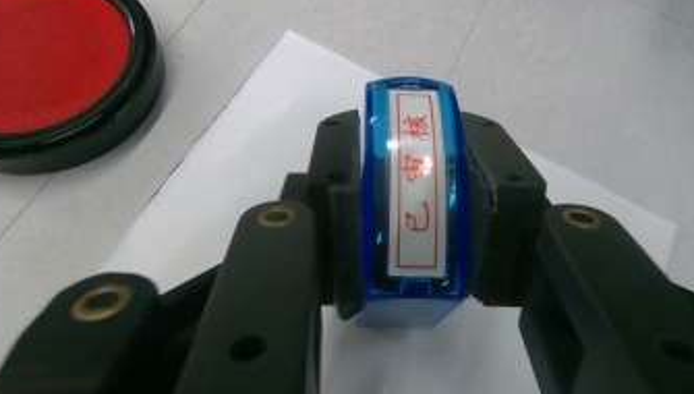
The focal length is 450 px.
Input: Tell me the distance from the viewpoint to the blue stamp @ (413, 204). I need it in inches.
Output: 3.7 in
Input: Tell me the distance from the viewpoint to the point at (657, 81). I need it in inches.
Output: 6.6 in
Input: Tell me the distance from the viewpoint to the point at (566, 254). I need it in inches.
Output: 2.6 in
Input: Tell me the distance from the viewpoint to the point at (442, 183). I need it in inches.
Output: 3.7 in
